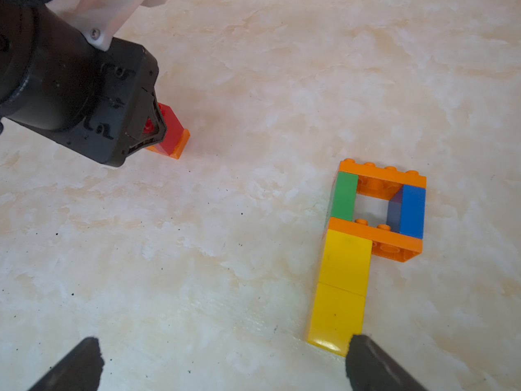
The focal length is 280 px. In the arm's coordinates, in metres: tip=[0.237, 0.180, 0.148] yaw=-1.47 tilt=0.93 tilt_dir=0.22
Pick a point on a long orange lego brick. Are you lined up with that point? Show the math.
Long orange lego brick: at (380, 183)
Going straight down, the gripper lands at: (251, 348)
Offset right in the image ≈ 0.112 m
Offset up in the image ≈ 0.114 m
Image right, in the arm's axes = (cos(yaw), sin(yaw)) = (cos(-1.47), sin(-1.47)) = (0.101, -0.995)
Image up, in the arm's axes = (-sin(yaw), cos(yaw)) = (0.995, 0.101)
Move = offset right × image right + offset up × image up = 0.112 × (0.101, -0.995) + 0.114 × (0.995, 0.101) = (0.125, -0.100) m
Target = tip + move = (0.237, 0.180) + (0.125, -0.100) = (0.362, 0.080) m
Distance to move = √(0.125² + (-0.100)²) = 0.160 m
Lined up (within 0.02 m)? 0.160 ≥ 0.02, so no
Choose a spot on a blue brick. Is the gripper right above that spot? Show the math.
Blue brick: at (407, 203)
Going straight down, the gripper lands at: (251, 348)
Offset right in the image ≈ 0.124 m
Offset up in the image ≈ 0.093 m
Image right, in the arm's axes = (cos(yaw), sin(yaw)) = (cos(-1.47), sin(-1.47)) = (0.101, -0.995)
Image up, in the arm's axes = (-sin(yaw), cos(yaw)) = (0.995, 0.101)
Move = offset right × image right + offset up × image up = 0.124 × (0.101, -0.995) + 0.093 × (0.995, 0.101) = (0.105, -0.114) m
Target = tip + move = (0.237, 0.180) + (0.105, -0.114) = (0.342, 0.066) m
Distance to move = √(0.105² + (-0.114)²) = 0.155 m
Lined up (within 0.02 m)? 0.155 ≥ 0.02, so no
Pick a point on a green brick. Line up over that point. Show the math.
Green brick: at (344, 188)
Going straight down, the gripper lands at: (251, 348)
Offset right in the image ≈ 0.082 m
Offset up in the image ≈ 0.109 m
Image right, in the arm's axes = (cos(yaw), sin(yaw)) = (cos(-1.47), sin(-1.47)) = (0.101, -0.995)
Image up, in the arm's axes = (-sin(yaw), cos(yaw)) = (0.995, 0.101)
Move = offset right × image right + offset up × image up = 0.082 × (0.101, -0.995) + 0.109 × (0.995, 0.101) = (0.117, -0.071) m
Target = tip + move = (0.237, 0.180) + (0.117, -0.071) = (0.354, 0.109) m
Distance to move = √(0.117² + (-0.071)²) = 0.137 m
Lined up before the move (within 0.02 m)? 0.137 ≥ 0.02, so no
